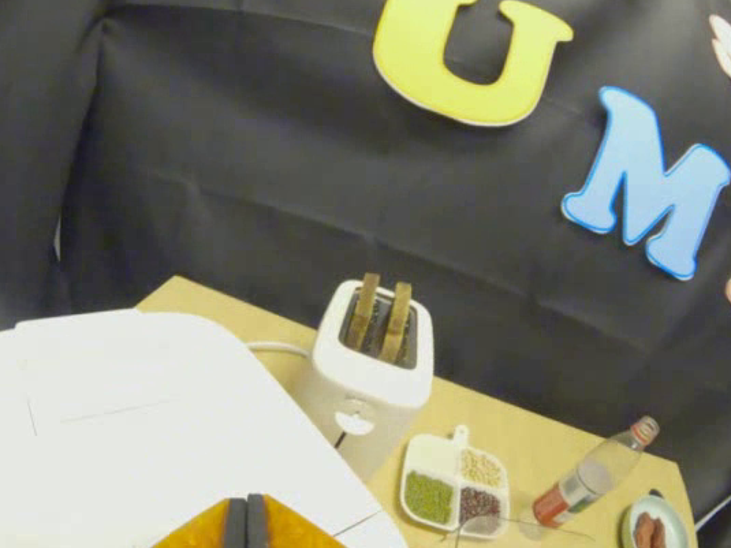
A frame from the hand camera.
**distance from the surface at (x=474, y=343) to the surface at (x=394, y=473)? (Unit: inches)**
17.3 inches

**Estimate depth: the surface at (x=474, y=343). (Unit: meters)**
0.916 meters

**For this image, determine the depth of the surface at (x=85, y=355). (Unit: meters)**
0.261 meters

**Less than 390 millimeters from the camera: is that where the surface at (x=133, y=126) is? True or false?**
false

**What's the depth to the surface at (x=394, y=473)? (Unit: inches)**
21.4 inches

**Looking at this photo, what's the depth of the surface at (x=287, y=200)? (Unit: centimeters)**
83.9 centimeters

